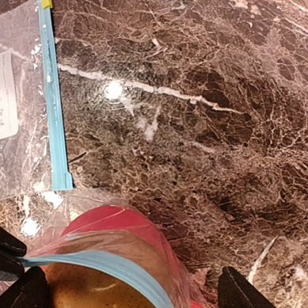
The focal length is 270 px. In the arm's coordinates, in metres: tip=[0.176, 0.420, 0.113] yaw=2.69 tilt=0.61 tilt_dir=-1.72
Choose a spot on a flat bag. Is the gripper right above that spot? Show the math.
Flat bag: at (5, 130)
Spot straight below the gripper: (132, 283)
Gap right in the image ≈ -0.141 m
Gap up in the image ≈ 0.085 m
Image right, in the arm's axes = (cos(yaw), sin(yaw)) = (cos(2.69), sin(2.69)) = (-0.900, 0.436)
Image up, in the arm's axes = (-sin(yaw), cos(yaw)) = (-0.436, -0.900)
Move = gap right * image right + gap up * image up = -0.141 * (-0.900, 0.436) + 0.085 * (-0.436, -0.900) = (0.090, -0.138) m
Target = tip + move = (0.176, 0.420) + (0.090, -0.138) = (0.266, 0.282) m
Distance to move = sqrt(0.090^2 + (-0.138)^2) = 0.165 m
Lined up (within 0.02 m)? 0.165 >= 0.02, so no
